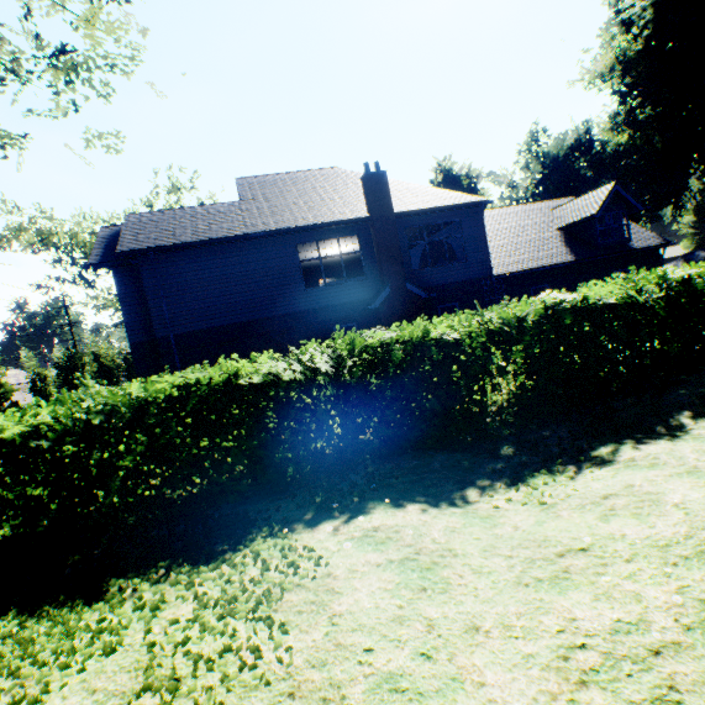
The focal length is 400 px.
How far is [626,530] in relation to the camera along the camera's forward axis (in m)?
4.32

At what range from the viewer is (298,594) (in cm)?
399

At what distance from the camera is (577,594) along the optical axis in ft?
11.7

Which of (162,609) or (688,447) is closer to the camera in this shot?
(162,609)

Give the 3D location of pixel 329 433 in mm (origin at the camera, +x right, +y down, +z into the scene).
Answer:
(-433, 1454, 7086)

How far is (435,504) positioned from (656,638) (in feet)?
9.28

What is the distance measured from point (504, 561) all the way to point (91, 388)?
21.8 feet

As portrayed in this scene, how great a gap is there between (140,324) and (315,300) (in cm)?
717

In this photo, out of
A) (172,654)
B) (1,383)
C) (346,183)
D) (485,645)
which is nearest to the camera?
(485,645)

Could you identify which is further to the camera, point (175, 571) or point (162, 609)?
point (175, 571)

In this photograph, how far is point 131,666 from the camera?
3469 mm

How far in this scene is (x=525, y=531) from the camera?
4690 mm

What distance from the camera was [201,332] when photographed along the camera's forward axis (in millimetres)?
15893

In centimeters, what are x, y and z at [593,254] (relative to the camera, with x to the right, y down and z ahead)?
(1207, -493, 2012)

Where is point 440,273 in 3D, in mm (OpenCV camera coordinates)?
(4014, -3674, 18337)

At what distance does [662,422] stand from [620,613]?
16.2 ft

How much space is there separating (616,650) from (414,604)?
5.10 ft

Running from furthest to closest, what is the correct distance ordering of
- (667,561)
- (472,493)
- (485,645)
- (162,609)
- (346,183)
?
1. (346,183)
2. (472,493)
3. (162,609)
4. (667,561)
5. (485,645)

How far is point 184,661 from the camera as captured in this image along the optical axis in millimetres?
3403

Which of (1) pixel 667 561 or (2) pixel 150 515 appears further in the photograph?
(2) pixel 150 515

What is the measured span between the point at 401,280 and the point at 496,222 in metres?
9.54

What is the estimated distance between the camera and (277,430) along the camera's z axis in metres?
7.15

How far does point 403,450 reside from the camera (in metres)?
7.72
